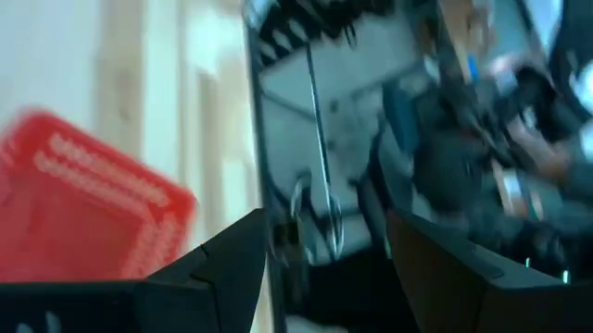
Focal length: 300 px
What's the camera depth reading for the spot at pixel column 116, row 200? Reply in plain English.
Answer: I'd estimate 23.1cm.
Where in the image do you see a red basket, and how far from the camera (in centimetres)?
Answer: column 83, row 213, 21.0cm
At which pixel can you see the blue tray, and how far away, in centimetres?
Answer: The camera can't see the blue tray from here.
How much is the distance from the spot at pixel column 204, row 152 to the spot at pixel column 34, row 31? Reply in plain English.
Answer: It's about 16.0cm.
